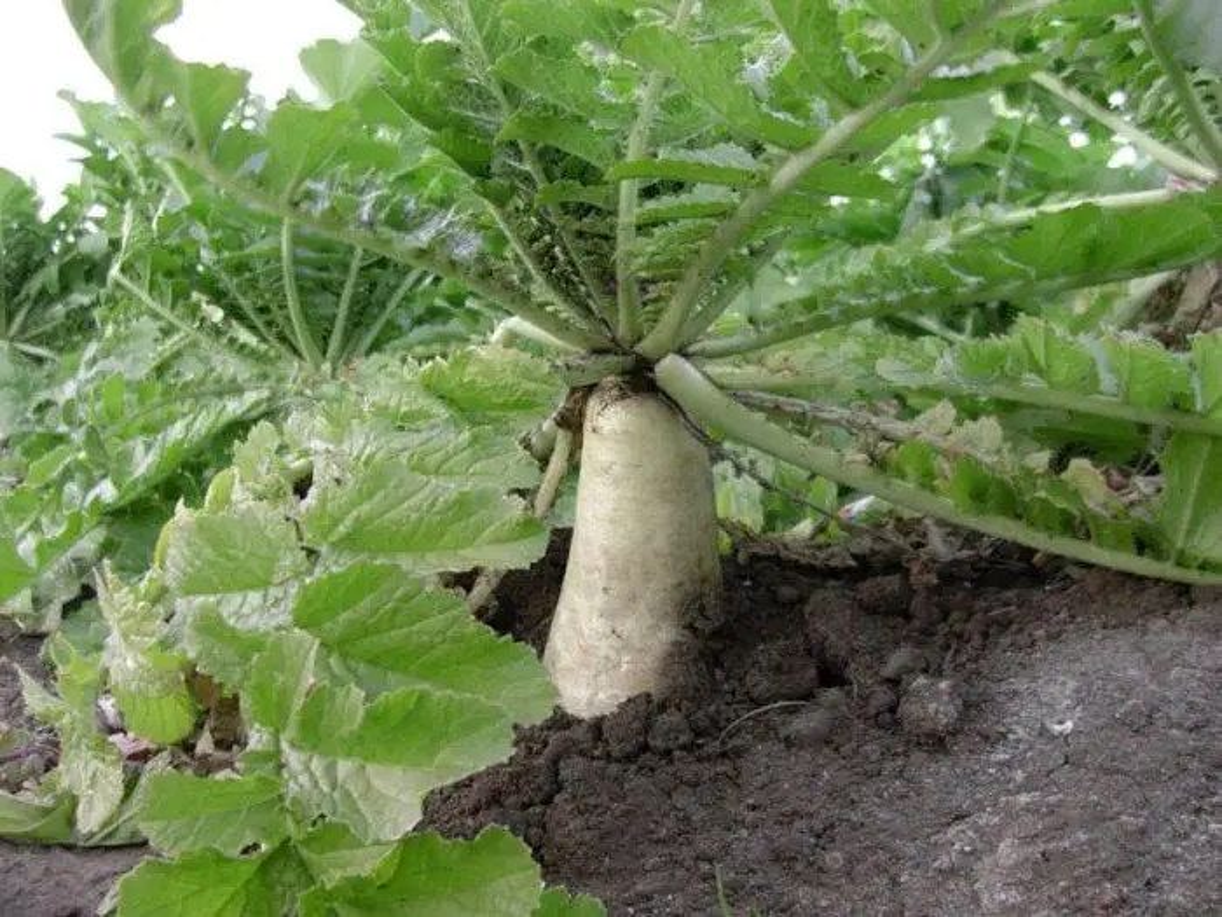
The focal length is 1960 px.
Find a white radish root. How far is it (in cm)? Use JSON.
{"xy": [634, 554], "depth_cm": 98.5}
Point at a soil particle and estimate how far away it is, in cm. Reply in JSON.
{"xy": [933, 708], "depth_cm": 88.7}
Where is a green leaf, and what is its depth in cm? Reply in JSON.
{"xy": [419, 640], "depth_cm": 73.6}
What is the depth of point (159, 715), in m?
0.87
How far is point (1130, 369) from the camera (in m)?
0.91
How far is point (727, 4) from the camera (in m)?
0.88
